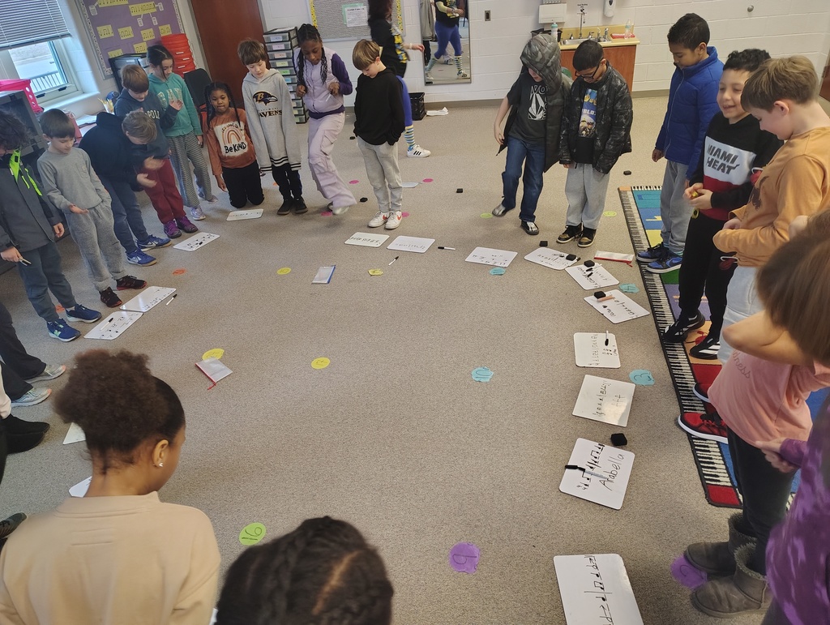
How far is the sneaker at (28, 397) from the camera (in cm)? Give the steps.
Edge pixels: (11, 402), (50, 392)
True span across the line of sight ≈ 21.9 cm
Span in the image = √((50 - 11)² + (402 - 392)²) = 40 px
Focal length ≈ 580 px
Distance from the camera = focal length × true span / span in the image = 580 × 21.9 / 40 = 317.6 cm
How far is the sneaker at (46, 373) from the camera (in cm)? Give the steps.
Edge pixels: (27, 379), (66, 367)
True span across the line of sight ≈ 23.2 cm
Span in the image = √((66 - 27)² + (379 - 367)²) = 41 px
Distance from the camera = focal length × true span / span in the image = 580 × 23.2 / 41 = 328.2 cm
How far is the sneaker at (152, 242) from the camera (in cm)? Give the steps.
Edge pixels: (137, 244), (170, 240)
True span across the line of sight ≈ 27.2 cm
Span in the image = √((170 - 137)² + (244 - 240)²) = 33 px
Distance from the camera = focal length × true span / span in the image = 580 × 27.2 / 33 = 478.1 cm
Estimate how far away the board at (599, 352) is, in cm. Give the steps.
Edge pixels: (574, 350), (618, 350)
True span across the line of sight ≈ 23.2 cm
Span in the image = 618 - 574 = 44 px
Distance from the camera = focal length × true span / span in the image = 580 × 23.2 / 44 = 305.8 cm
